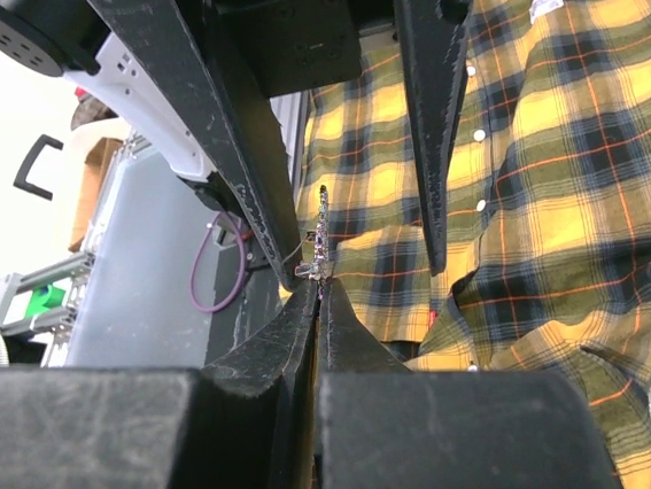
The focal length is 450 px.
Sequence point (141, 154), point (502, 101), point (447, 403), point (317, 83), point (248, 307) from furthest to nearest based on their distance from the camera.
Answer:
point (141, 154) → point (248, 307) → point (502, 101) → point (317, 83) → point (447, 403)

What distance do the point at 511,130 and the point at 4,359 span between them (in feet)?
3.426

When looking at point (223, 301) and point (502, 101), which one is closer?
point (502, 101)

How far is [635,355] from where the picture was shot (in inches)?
12.31

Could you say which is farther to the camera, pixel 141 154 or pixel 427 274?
pixel 141 154

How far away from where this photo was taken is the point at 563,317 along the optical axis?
1.217 feet

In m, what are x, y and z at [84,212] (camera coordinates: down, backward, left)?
(-0.081, -1.159, 0.615)

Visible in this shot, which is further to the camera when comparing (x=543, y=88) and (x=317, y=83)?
(x=543, y=88)

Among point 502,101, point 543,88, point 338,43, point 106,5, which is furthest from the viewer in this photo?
point 502,101

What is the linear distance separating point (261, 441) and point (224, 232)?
684 millimetres

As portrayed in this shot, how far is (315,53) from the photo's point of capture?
15.4 cm

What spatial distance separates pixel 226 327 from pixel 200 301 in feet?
0.267

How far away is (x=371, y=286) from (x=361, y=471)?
1.549 ft

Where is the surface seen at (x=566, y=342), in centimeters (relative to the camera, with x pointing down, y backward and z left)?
(7.5, -34.0, -18.4)

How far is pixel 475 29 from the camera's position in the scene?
1.952 ft

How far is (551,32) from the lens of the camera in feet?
1.608

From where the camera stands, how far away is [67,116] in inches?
77.60

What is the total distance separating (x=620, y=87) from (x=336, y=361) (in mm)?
466

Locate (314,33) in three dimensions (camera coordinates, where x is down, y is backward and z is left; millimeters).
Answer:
(-69, -145, 4)

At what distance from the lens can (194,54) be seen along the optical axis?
11.1cm

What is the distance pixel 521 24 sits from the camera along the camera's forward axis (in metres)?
0.552

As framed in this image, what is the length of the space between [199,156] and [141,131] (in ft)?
0.222

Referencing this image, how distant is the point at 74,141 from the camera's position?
1.295m
